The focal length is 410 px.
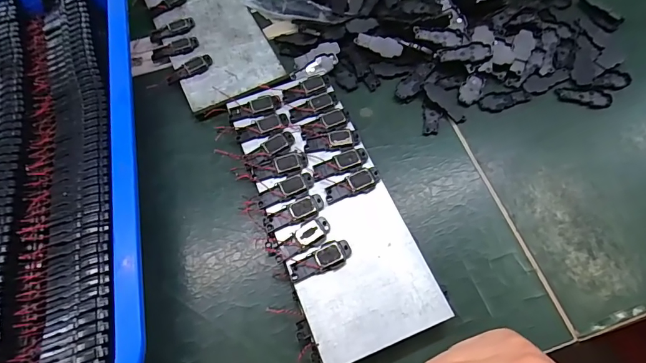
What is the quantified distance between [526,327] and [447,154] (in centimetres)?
12.4

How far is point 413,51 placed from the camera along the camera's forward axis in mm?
333

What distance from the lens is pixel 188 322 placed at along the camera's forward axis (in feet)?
0.834

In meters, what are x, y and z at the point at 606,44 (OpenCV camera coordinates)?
(0.234, -0.113, 0.337)

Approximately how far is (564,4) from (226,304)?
376mm

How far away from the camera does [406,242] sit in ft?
0.840

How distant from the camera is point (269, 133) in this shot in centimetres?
29.1

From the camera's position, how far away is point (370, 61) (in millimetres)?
336

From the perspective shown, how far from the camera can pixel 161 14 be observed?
366 millimetres

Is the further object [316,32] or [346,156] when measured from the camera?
[316,32]

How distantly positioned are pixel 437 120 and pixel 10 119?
1.012ft

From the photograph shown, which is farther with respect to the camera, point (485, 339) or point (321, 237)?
point (321, 237)

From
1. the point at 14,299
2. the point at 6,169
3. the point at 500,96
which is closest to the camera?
the point at 14,299

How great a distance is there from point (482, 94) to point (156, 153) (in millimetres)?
255

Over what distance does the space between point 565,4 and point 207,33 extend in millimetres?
315

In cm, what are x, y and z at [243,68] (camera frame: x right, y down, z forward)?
(-6.5, -9.2, 33.3)

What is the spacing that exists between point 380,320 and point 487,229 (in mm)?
99

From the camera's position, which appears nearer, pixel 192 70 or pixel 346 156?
pixel 346 156

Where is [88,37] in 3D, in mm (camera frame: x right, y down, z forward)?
(-183, -113, 319)

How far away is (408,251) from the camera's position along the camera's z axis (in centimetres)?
25.3

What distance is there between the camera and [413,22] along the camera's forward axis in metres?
0.333

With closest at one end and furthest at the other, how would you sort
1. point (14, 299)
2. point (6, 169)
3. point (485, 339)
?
point (485, 339) → point (14, 299) → point (6, 169)

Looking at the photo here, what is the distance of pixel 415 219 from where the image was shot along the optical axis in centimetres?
27.9
